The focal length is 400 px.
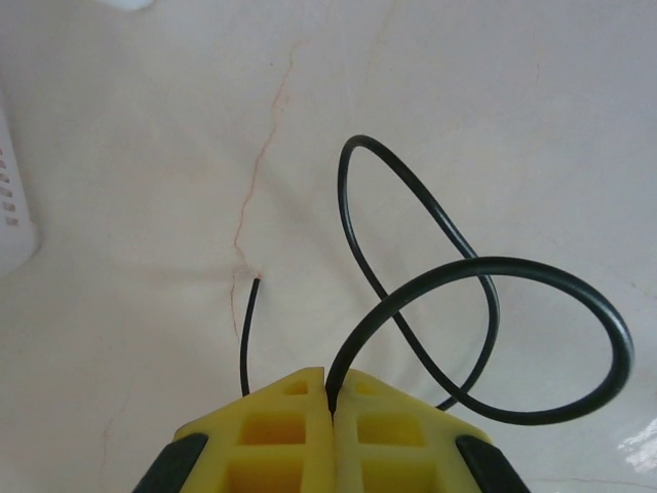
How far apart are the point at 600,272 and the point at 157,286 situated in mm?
211

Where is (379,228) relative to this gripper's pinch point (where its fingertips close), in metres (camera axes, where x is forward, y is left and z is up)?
(0.086, -0.022, 0.042)

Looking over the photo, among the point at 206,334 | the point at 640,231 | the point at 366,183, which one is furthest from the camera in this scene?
the point at 206,334

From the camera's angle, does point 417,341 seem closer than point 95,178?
Yes

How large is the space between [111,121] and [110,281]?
0.324ft

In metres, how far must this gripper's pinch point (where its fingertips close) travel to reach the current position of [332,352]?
0.09

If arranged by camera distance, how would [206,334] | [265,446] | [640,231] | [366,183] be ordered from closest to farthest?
[265,446]
[640,231]
[366,183]
[206,334]

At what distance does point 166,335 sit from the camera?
0.724 feet

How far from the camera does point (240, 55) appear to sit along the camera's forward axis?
0.704ft

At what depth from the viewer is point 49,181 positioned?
26.5cm

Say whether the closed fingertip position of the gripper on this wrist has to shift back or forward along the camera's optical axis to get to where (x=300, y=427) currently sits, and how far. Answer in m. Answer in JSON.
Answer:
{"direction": "back", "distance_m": 0.022}

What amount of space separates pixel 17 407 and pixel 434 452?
1.010ft

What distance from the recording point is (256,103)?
8.23 inches

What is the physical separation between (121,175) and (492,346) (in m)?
0.22

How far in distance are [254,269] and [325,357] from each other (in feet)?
0.18

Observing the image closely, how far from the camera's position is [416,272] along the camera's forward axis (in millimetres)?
173

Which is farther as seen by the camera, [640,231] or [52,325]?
[52,325]

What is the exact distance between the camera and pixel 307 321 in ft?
0.62

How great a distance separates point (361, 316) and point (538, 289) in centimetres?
7.2

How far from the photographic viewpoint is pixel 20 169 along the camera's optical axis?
27.7 centimetres

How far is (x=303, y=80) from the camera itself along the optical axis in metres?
0.20

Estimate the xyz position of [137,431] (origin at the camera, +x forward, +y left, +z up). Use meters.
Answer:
(0.224, 0.106, -0.104)

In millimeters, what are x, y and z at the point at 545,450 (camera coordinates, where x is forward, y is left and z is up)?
(151, -83, -77)

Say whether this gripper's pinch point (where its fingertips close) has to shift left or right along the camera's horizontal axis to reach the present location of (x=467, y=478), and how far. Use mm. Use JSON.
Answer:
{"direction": "right", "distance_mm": 18}

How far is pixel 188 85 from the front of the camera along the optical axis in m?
0.23

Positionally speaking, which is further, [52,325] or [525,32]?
[52,325]

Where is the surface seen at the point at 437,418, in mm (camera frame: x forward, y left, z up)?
(69, -19, -30)
